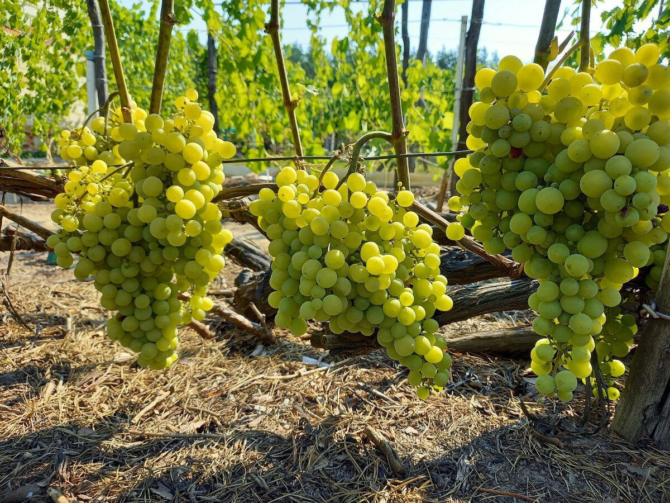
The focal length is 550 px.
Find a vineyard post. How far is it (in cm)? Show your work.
Position in the image: (456, 108)
Edges: (441, 210), (466, 17)
Apparent size = sqrt((466 - 441)**2 + (210 - 17)**2) = 195 px
Actual size ~ 87.2 cm
Distance from the camera = focal length * actual size / apparent size = 550 * 87.2 / 195 = 245.9 cm
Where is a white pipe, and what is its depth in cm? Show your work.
Position in the image: (90, 82)
Edges: (89, 51), (91, 113)
Apparent size = sqrt((91 - 89)**2 + (113 - 51)**2) = 62 px
Actual size ~ 20.6 cm
Distance from the camera = focal length * actual size / apparent size = 550 * 20.6 / 62 = 182.7 cm
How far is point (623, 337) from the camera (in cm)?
93.7
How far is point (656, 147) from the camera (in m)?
0.671
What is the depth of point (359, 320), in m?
0.807
